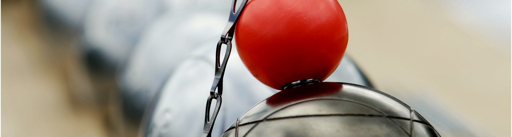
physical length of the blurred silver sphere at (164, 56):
0.068 m.
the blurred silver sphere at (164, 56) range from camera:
0.375 m.
